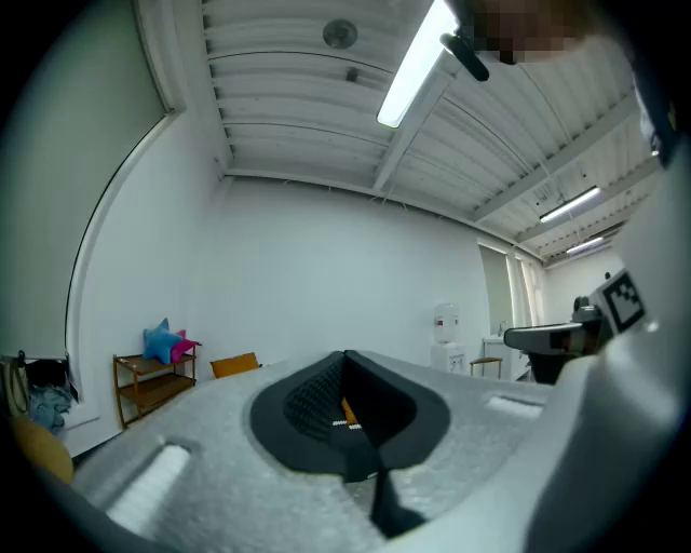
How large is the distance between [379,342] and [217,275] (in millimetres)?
1785

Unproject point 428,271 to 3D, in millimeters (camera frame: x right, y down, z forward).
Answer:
(1067, -44, 1991)

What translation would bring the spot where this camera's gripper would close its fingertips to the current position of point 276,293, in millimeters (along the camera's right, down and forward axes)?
(-673, 122, 1384)

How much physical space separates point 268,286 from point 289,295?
0.228 meters

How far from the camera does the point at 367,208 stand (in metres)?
2.004

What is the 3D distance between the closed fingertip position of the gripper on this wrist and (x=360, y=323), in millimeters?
1576

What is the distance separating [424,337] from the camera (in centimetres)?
175.0

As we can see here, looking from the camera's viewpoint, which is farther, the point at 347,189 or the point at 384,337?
the point at 347,189

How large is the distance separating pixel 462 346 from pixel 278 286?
2.102 m

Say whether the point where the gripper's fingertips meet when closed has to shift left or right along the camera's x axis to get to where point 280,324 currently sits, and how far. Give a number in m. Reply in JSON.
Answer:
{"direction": "left", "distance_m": 0.625}

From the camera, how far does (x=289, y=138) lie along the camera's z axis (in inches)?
53.84

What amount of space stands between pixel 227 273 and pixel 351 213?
153.9 cm

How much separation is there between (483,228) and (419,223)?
142.1 cm

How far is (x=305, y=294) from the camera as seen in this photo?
1.559 m

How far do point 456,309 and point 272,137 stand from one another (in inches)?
108.66

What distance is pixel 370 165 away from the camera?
1708 millimetres

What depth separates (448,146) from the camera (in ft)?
4.274

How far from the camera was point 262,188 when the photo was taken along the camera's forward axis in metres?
1.727

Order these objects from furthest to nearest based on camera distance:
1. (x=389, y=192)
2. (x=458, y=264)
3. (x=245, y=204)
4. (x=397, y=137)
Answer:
(x=458, y=264) → (x=389, y=192) → (x=245, y=204) → (x=397, y=137)

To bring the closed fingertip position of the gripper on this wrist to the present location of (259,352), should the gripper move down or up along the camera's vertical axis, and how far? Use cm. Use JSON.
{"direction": "down", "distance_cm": 66.4}

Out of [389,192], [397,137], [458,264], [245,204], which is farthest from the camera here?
[458,264]

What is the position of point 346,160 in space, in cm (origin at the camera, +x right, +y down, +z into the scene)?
(-0.1, -132.2, 165.2)

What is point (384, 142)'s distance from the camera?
4.567 feet

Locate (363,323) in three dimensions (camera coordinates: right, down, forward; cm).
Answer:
(17.6, 49.8, 162.5)

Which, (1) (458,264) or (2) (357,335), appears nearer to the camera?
(2) (357,335)

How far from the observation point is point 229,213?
5.089 ft

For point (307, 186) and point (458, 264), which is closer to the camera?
point (307, 186)
